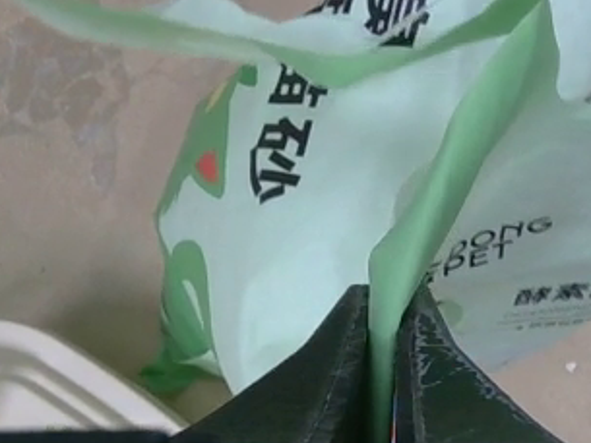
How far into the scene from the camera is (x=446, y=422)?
81 mm

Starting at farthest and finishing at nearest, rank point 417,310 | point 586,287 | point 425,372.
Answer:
point 586,287 → point 417,310 → point 425,372

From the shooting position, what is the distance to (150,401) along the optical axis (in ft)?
1.125

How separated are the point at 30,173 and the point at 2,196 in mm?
19

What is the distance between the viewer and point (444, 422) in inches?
3.18

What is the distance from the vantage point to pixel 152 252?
43.0 cm

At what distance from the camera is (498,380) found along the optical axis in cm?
39.9

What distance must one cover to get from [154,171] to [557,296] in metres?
0.256

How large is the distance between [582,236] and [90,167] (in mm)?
297

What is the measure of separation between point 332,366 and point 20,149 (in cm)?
38.0

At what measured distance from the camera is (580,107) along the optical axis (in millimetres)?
180

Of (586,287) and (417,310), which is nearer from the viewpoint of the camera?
(417,310)

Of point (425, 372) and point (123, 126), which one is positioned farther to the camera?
point (123, 126)

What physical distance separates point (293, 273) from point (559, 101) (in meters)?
0.085

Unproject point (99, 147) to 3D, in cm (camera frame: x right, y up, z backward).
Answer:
(-10.6, 4.1, -43.8)

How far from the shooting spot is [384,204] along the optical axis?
0.651ft

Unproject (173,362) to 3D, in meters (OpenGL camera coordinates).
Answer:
(-0.061, -0.073, -0.415)

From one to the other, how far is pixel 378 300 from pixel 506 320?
0.132 metres

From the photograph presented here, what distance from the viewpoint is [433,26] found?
0.208 metres

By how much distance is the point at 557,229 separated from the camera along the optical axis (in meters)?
0.212

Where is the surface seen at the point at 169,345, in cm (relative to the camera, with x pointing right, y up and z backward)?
(-6.3, -6.3, -41.0)

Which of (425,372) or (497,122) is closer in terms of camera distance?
(425,372)

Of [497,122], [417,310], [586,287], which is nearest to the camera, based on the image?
[417,310]
